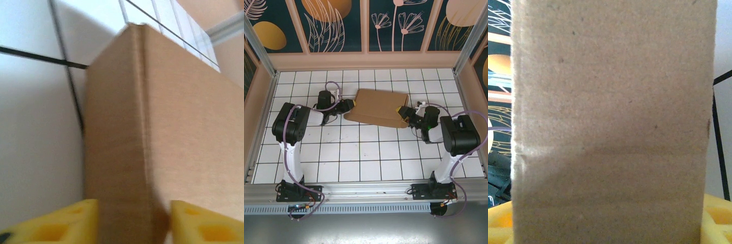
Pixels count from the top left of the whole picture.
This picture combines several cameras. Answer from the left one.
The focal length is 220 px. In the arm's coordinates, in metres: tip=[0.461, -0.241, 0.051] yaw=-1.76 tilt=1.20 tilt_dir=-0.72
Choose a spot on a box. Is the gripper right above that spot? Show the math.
Box: at (201, 136)
Where the gripper would land: (132, 210)
Error right in the image ~ 0.041 m
Error up in the image ~ 0.046 m
Image right, in the arm's axes = (cos(yaw), sin(yaw)) = (cos(-1.76), sin(-1.76)) = (-0.188, -0.982)
Image up, in the arm's axes = (-sin(yaw), cos(yaw)) = (0.982, -0.188)
Move = error right * image right + error up * image up = 0.041 * (-0.188, -0.982) + 0.046 * (0.982, -0.188) = (0.037, -0.049) m
New position = tip + move = (0.461, -0.241) + (0.037, -0.049) = (0.498, -0.290) m
Length of the move = sqrt(0.037**2 + (-0.049)**2) = 0.061 m
Lined up (within 0.02 m)? 0.061 >= 0.02, so no
